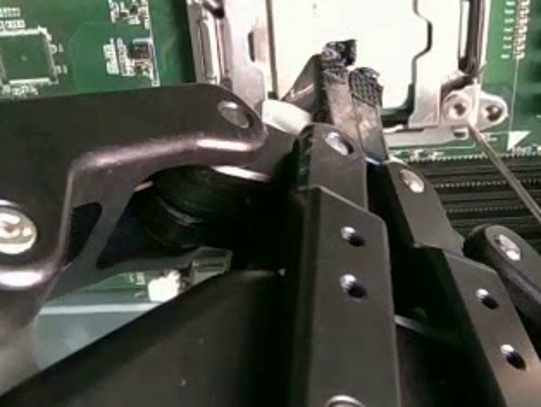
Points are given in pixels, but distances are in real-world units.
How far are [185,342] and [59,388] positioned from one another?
0.01 m

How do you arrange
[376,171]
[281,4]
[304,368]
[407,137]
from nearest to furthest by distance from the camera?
[304,368]
[376,171]
[281,4]
[407,137]

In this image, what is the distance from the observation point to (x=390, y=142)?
212 mm

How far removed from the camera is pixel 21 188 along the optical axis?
0.262 feet

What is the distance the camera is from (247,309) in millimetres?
86

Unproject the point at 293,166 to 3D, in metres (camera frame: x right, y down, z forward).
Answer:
(0.004, -0.007, 0.119)

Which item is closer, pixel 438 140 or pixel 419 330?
pixel 419 330

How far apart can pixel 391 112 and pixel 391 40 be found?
2.4 cm

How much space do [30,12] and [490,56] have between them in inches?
5.29

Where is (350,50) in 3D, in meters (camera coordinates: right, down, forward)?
(0.023, -0.043, 0.189)

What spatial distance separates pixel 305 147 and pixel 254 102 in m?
0.08

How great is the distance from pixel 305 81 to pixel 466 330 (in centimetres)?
11.4

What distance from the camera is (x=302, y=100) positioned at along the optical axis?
0.603ft

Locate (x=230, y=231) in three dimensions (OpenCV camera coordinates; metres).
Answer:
(-0.007, 0.005, 0.116)

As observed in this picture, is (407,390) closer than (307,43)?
Yes

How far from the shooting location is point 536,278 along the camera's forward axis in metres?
0.11

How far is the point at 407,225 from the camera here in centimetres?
11.2

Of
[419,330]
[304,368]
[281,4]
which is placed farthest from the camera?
[281,4]

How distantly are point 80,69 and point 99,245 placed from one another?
11.2cm

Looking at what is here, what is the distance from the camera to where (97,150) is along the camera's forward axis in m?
0.09

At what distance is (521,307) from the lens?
10.8 cm

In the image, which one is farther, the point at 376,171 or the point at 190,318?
the point at 376,171

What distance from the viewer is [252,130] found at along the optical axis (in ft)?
0.38
